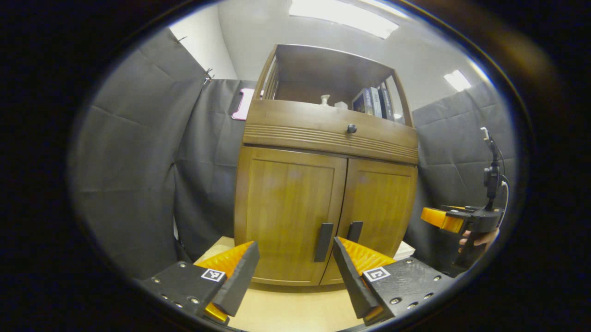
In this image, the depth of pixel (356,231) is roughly 30 centimeters.
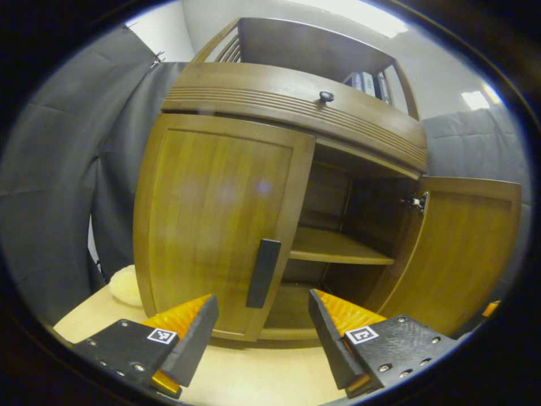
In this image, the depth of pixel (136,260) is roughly 29 centimeters.
